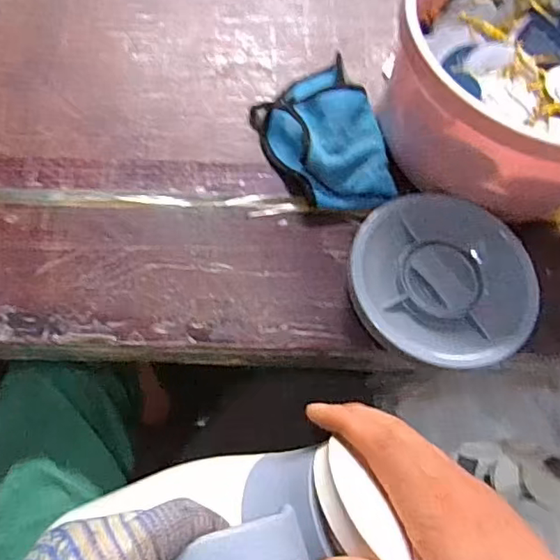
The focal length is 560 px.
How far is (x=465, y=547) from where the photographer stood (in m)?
0.276

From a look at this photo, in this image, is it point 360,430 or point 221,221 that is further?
point 221,221

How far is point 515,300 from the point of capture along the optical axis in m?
0.431

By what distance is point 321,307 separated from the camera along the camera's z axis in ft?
1.480

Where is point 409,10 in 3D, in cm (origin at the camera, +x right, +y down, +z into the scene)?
(9.1, -19.3, 39.2)

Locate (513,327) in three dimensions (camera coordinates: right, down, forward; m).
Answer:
(0.166, 0.031, 0.422)

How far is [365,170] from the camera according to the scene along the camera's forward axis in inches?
18.69

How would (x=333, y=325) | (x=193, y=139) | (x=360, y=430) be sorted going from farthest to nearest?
(x=193, y=139) > (x=333, y=325) > (x=360, y=430)

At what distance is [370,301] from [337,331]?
0.043 metres

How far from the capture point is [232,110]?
511 mm

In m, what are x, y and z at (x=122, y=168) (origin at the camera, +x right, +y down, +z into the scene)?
(-0.141, -0.100, 0.479)

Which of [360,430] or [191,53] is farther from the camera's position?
[191,53]

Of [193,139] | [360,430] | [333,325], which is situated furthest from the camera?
[193,139]

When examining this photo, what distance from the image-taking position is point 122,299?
1.436 ft

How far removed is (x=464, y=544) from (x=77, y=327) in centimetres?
29.5

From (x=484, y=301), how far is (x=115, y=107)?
0.356 m

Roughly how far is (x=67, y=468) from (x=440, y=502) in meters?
0.316

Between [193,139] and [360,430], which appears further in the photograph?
[193,139]

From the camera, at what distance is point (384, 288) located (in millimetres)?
432

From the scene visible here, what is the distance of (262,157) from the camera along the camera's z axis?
497 millimetres

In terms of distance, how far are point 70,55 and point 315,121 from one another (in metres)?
0.250

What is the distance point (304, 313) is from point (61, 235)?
20.9 cm

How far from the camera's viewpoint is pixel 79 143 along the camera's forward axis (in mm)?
480
